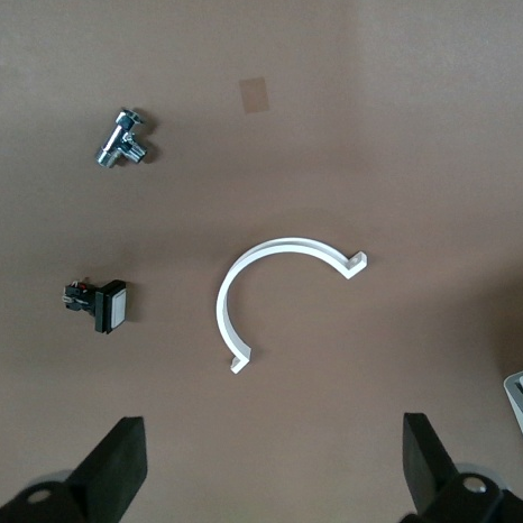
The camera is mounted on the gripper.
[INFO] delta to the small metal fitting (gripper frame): 161 mm left, 151 mm up, 256 mm forward
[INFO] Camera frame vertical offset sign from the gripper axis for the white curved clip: up
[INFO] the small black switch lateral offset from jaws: 203 mm left
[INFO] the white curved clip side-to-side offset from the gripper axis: 50 mm left
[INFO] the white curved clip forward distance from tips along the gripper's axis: 290 mm
